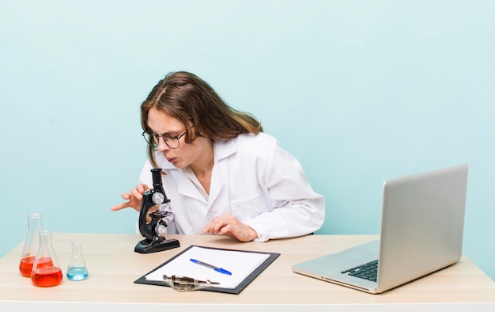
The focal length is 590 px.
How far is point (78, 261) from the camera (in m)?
1.54
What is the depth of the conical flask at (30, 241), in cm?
156.2
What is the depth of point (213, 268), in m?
1.61
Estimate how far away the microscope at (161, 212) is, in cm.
182.4
